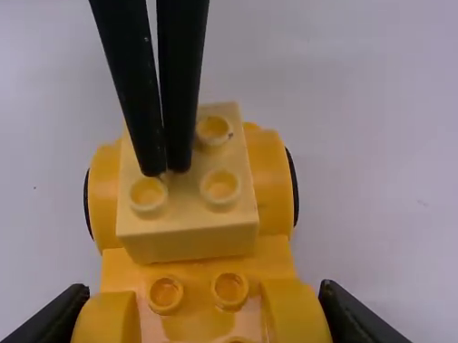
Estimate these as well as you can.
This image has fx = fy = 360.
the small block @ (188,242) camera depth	8cm
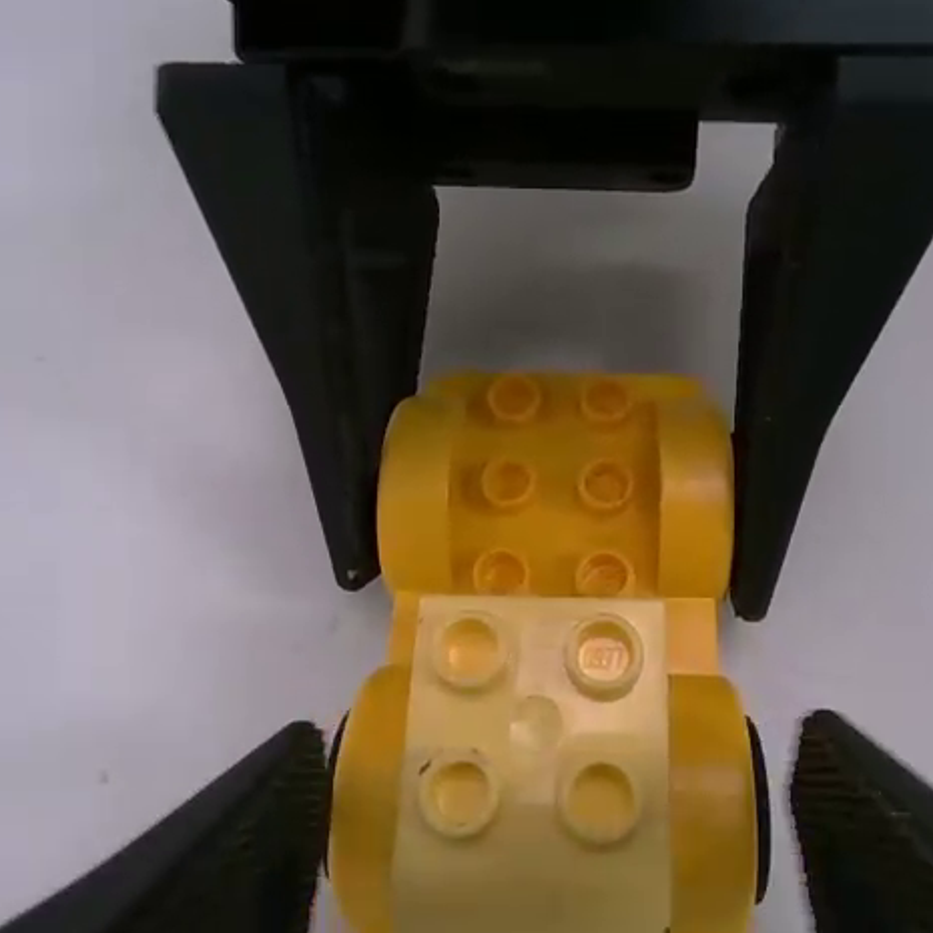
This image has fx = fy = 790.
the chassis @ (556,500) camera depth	13cm
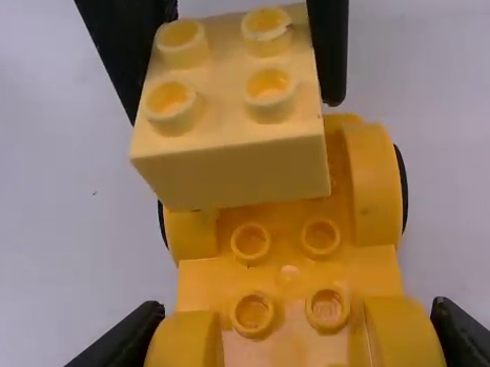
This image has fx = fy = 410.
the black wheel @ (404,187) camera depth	10cm
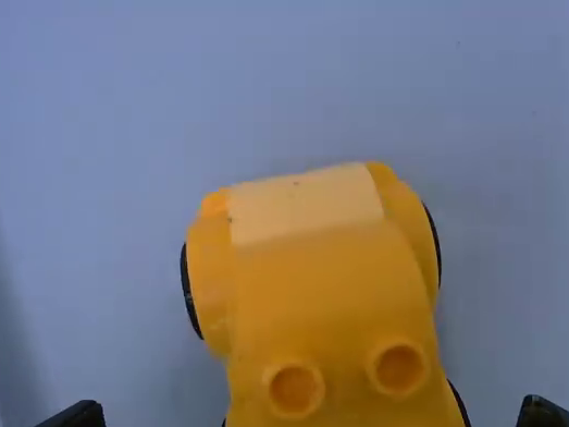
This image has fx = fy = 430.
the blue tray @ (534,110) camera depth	13cm
